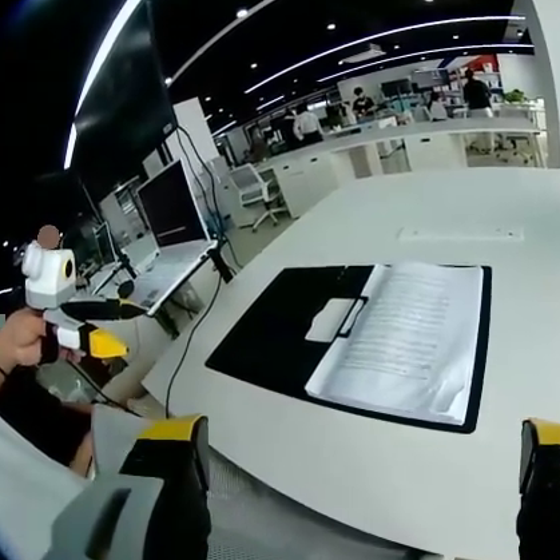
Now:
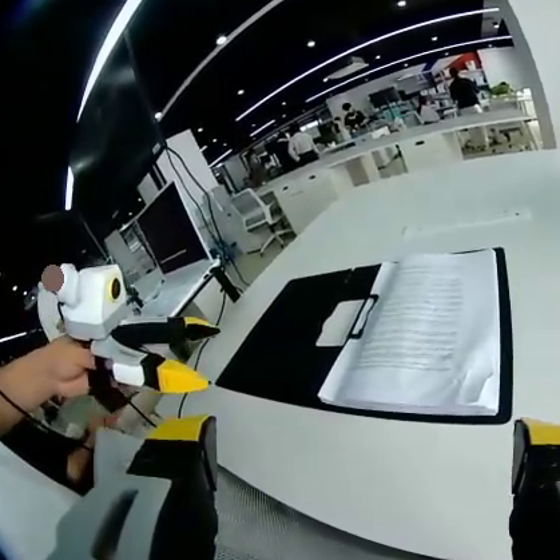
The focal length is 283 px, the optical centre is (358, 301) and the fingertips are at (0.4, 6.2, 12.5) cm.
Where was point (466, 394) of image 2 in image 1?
[438, 403]
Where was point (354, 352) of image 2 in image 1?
[341, 350]
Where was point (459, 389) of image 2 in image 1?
[432, 398]
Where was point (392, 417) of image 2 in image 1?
[371, 416]
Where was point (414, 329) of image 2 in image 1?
[399, 337]
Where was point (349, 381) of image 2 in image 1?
[334, 378]
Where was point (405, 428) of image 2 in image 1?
[382, 427]
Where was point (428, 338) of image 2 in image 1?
[410, 347]
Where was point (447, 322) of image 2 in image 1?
[429, 334]
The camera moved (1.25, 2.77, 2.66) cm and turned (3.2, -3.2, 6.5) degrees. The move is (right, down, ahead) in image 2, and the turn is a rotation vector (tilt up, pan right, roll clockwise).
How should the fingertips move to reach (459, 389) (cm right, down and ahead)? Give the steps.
Match in image 1: (432, 398)
Lens distortion: small
Without the rotation = (432, 398) rotated by (-3.2, 3.2, -6.5) degrees = (463, 408)
Parallax in y = 408 − 389 = 19 px
Pixels from centre = 408 − 301 = 107 px
Depth = (focal length × move down − pixels from centre × move ahead) / parallax = (283 × 2.77 − 107 × 2.66) / 19 = (783.91 − 284.62) / 19 = 499.29 / 19 = 26.3 cm
Right of the camera ≈ 10.1 cm
Down from the camera ≈ 8.9 cm
Offset = (right, down, depth) − fingertips = (10.1, 8.9, 26.3) − (0.4, 6.2, 12.5) = (9.7, 2.7, 13.8) cm
Would the fingertips close on that exact spot? no
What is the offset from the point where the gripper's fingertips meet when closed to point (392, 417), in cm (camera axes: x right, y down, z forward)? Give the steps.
Match in image 1: (371, 416)
Lens distortion: small
Without the rotation = (371, 416) rotated by (-3.2, 3.2, -6.5) degrees = (402, 432)
Parallax in y = 432 − 417 = 15 px
Pixels from centre = 432 − 301 = 131 px
Depth = (focal length × move down − pixels from centre × move ahead) / parallax = (283 × 2.77 − 131 × 2.66) / 15 = (783.91 − 348.46) / 15 = 435.45 / 15 = 29.0 cm
Right of the camera ≈ 3.7 cm
Down from the camera ≈ 12.8 cm
Offset = (right, down, depth) − fingertips = (3.7, 12.8, 29.0) − (0.4, 6.2, 12.5) = (3.3, 6.6, 16.5) cm
Would the fingertips close on that exact spot? no
